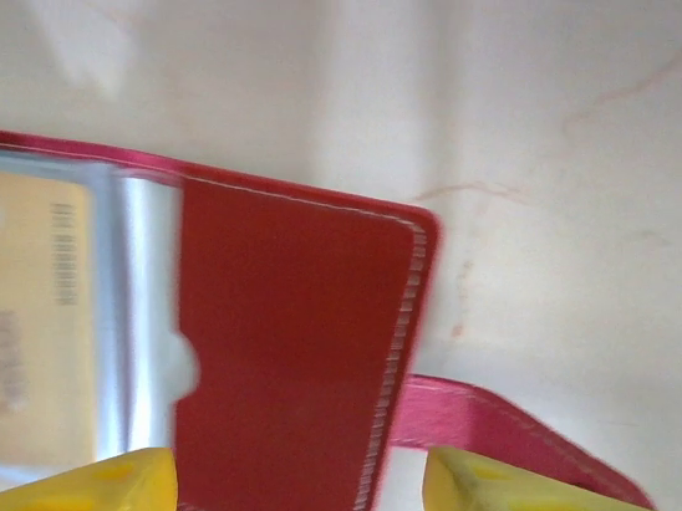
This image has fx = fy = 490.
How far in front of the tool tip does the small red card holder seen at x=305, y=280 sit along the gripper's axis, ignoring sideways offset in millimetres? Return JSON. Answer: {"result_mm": 33}
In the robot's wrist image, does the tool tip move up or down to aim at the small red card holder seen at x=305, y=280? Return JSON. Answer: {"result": "up"}
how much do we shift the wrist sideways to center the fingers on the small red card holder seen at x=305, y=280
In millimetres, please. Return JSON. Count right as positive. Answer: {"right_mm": 1}
